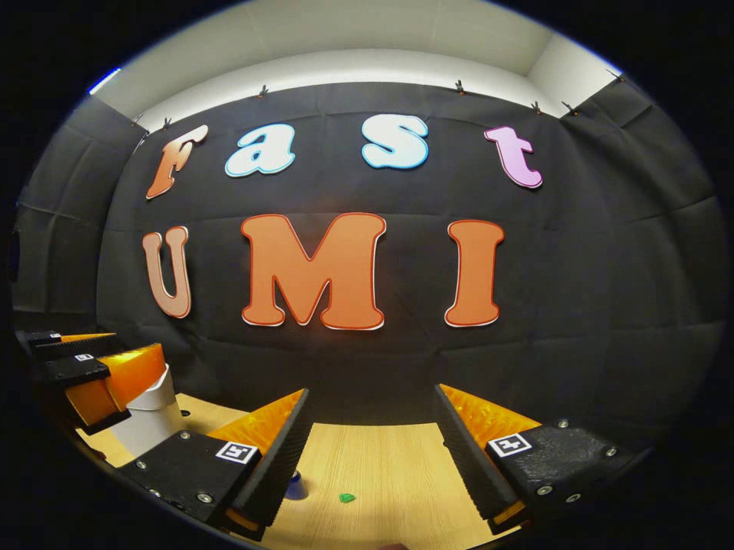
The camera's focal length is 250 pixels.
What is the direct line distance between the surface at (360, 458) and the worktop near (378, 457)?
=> 4.4 centimetres
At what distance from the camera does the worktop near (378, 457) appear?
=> 44.5 centimetres
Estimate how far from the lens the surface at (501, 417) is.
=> 8.5 centimetres
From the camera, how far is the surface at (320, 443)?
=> 49.9 centimetres
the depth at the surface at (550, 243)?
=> 56.9 centimetres
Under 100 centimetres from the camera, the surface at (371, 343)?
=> yes
